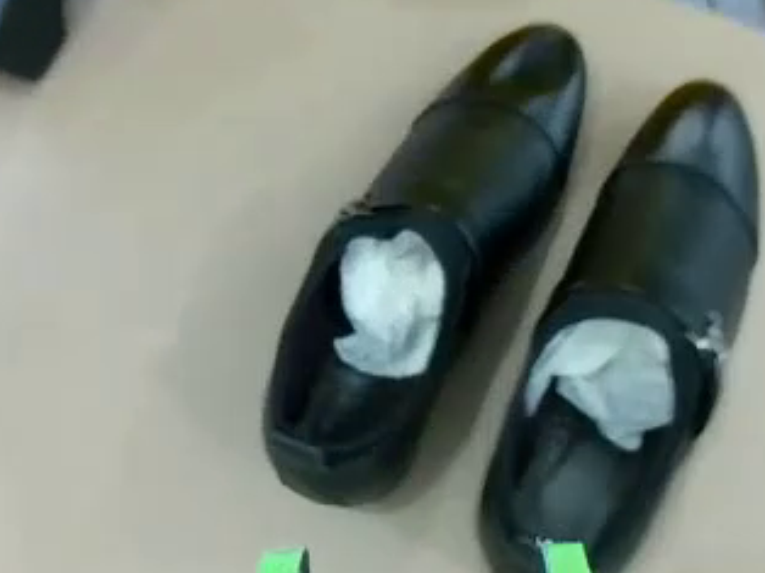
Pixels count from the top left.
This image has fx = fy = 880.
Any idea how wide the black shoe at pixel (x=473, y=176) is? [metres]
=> 0.073 m
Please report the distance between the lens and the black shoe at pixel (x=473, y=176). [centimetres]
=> 39.7 cm
